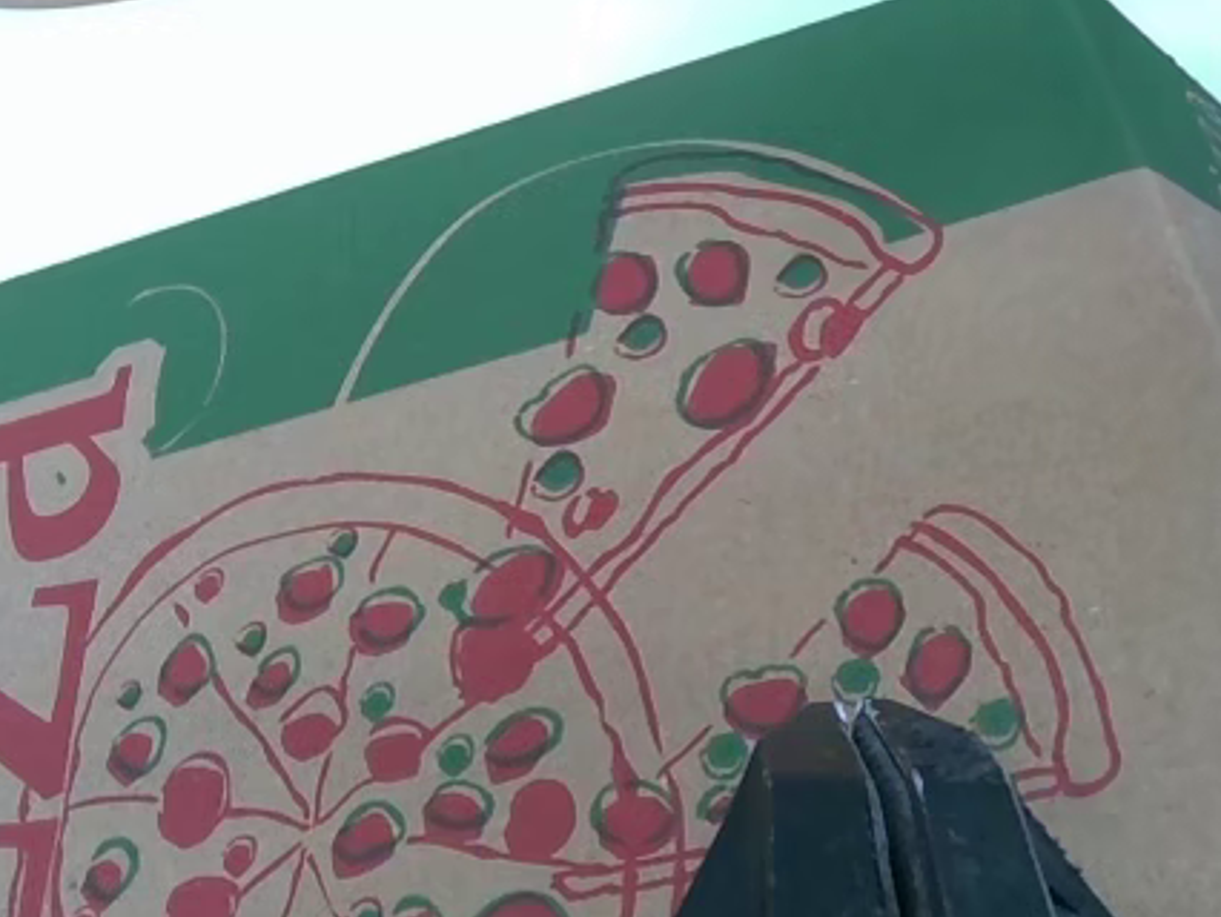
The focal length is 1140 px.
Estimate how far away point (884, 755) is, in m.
0.089
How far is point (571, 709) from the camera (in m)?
0.118
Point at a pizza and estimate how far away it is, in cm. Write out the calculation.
Position in the image: (740, 265)
Edge pixels: (514, 454), (806, 158)
Apparent size = √((806 − 514)² + (454 − 158)²) = 416 px
Real size ≈ 5.3 cm
Depth = focal length × real size ÷ apparent size = 1140 × 5.3 ÷ 416 = 14.5 cm
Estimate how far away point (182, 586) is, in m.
0.142
